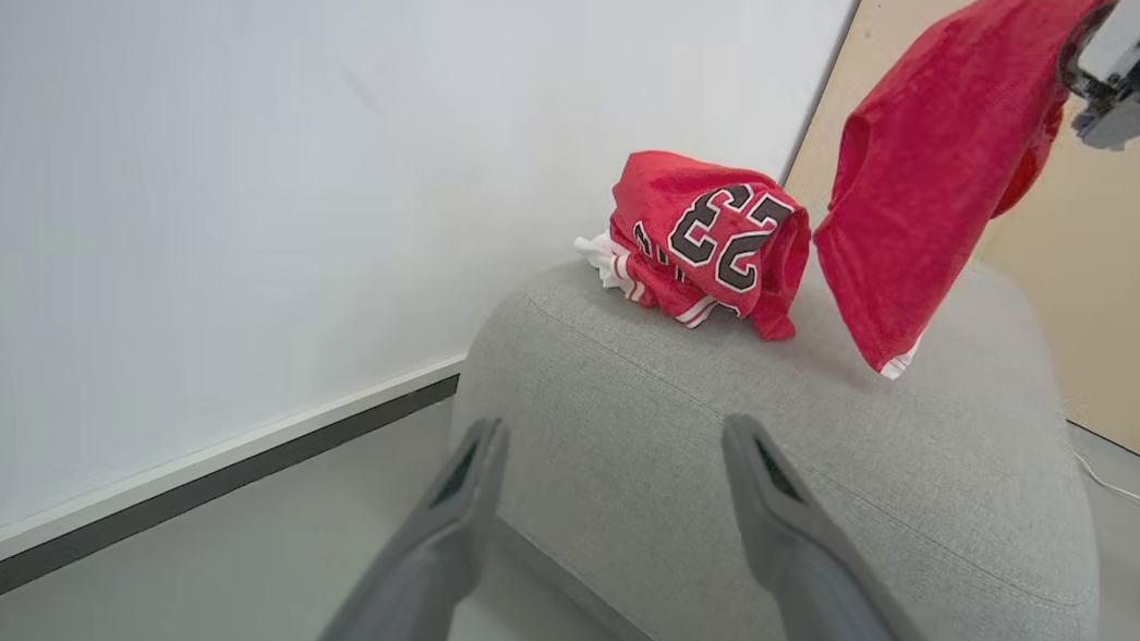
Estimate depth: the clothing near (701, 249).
about 41.9 cm

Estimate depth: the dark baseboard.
about 52.4 cm

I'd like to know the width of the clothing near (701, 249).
about 16.8 cm

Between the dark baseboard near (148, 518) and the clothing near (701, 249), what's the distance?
about 60.3 cm

